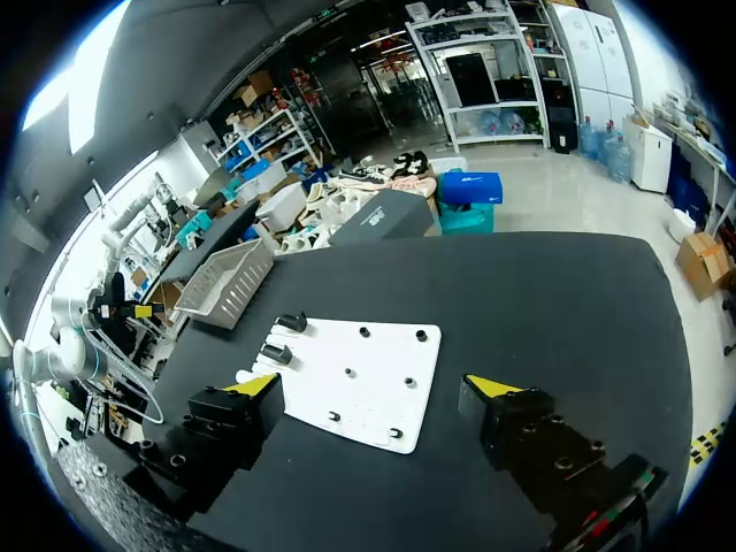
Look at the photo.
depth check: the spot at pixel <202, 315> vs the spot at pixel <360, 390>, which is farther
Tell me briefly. My answer is the spot at pixel <202, 315>.
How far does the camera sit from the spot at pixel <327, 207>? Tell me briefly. It's about 99.0 cm away.
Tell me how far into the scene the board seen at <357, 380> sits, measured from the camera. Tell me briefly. Its depth is about 28.7 cm.
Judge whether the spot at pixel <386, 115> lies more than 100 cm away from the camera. Yes
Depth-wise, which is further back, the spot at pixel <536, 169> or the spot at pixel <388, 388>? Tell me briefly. My answer is the spot at pixel <536, 169>.
